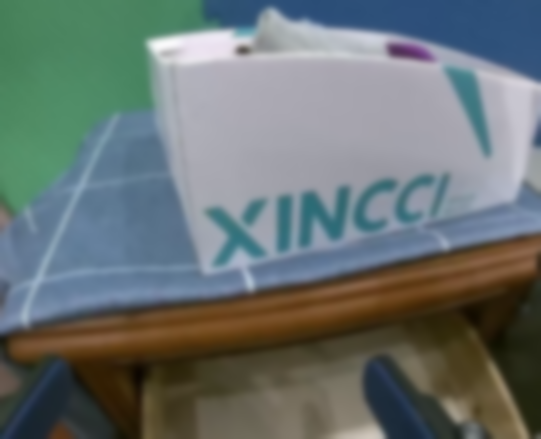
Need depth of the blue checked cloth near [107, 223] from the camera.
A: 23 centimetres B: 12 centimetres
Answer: A
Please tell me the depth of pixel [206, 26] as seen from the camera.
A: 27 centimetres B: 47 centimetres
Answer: B
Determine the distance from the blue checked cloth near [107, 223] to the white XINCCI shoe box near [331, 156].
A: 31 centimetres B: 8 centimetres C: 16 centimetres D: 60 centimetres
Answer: C
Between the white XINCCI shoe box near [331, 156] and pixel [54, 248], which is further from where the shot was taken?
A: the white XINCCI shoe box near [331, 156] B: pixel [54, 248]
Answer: B
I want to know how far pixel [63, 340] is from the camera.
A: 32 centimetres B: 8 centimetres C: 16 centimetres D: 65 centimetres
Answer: C
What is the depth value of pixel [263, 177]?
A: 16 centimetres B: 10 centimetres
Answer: A
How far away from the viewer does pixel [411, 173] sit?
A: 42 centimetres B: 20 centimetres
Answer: B
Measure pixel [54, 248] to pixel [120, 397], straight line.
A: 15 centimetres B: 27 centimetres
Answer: A
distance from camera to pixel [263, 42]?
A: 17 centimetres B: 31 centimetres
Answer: A
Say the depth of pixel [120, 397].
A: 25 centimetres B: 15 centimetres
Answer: A
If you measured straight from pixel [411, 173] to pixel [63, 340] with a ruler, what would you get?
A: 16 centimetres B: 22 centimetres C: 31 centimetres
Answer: B
